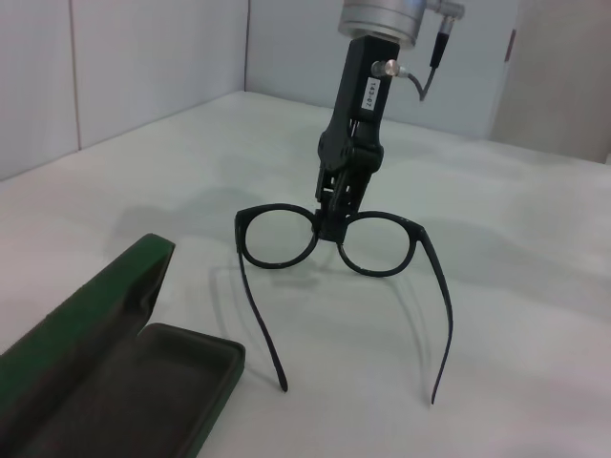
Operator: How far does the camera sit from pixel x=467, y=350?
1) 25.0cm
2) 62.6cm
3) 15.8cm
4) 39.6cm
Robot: 4) 39.6cm
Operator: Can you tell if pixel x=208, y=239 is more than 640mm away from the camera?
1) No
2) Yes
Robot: 1) No
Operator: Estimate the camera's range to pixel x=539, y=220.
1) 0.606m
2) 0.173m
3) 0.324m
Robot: 1) 0.606m
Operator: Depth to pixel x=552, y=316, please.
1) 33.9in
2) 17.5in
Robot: 2) 17.5in
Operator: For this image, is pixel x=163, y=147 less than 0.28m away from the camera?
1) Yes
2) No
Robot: 2) No
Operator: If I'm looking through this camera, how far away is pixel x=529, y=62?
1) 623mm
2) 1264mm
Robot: 2) 1264mm
